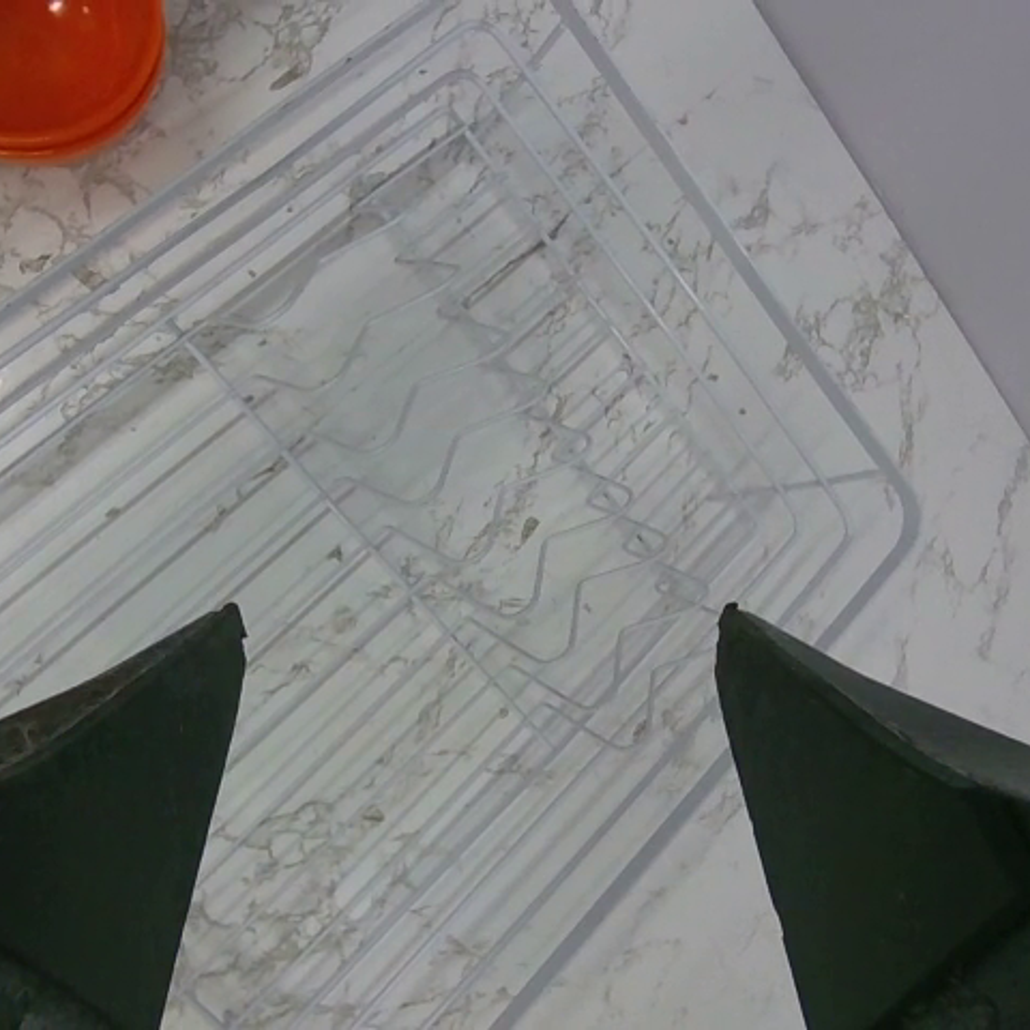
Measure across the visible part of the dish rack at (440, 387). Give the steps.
Actual span ≈ 42.0 cm
Edges: (95, 242), (588, 931)
Span in pixels = √((588 − 95)² + (931 − 242)²) = 847 px
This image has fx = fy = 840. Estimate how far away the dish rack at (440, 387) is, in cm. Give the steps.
Distance = focal length × actual span / span in pixels = 840 × 42.0 / 847 = 41.7 cm
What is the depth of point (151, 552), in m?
0.377
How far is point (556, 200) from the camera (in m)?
0.450
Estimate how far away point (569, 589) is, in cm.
44.7
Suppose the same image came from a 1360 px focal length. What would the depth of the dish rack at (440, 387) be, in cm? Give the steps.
Distance = focal length × actual span / span in pixels = 1360 × 42.0 / 847 = 67.4 cm
